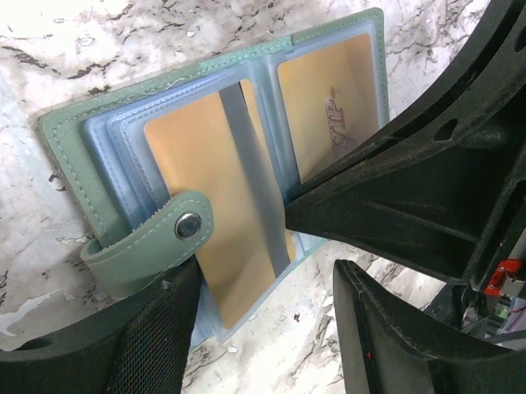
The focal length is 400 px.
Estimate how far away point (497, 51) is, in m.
0.123
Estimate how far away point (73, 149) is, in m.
0.124
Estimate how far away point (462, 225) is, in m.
0.151
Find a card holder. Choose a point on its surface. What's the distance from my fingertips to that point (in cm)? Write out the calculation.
Where the fingertips would meet: pixel (266, 268), depth ~ 14.9 cm
Card holder: pixel (256, 118), depth ~ 15.9 cm
Forward = object depth - fingertip depth = 15.9 - 14.9 = 1.0 cm
Right of the fingertips ~ -0.4 cm
Down from the fingertips ~ -5.8 cm
Total distance = sqrt(forward**2 + right**2 + down**2) = sqrt(1.0**2 + (-0.4)**2 + (-5.8)**2) = 5.9 cm
